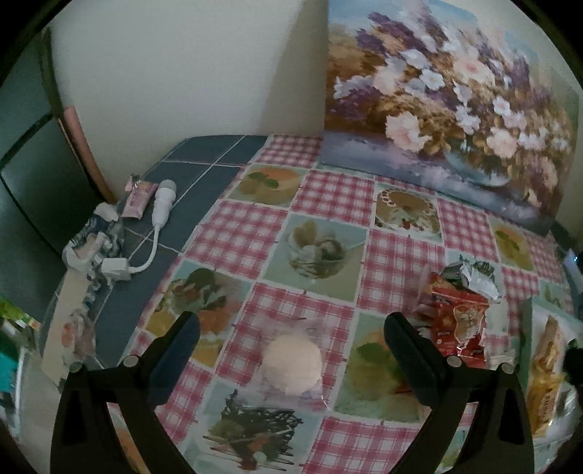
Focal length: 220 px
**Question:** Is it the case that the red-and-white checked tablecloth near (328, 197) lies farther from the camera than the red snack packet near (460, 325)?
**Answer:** yes

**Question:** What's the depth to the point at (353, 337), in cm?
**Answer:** about 21.9 cm

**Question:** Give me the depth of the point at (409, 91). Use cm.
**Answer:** about 26.4 cm

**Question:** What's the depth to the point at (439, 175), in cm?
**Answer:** about 32.9 cm

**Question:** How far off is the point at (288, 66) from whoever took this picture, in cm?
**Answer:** about 36.2 cm

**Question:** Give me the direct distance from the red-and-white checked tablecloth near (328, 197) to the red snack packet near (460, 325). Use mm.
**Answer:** about 267 mm

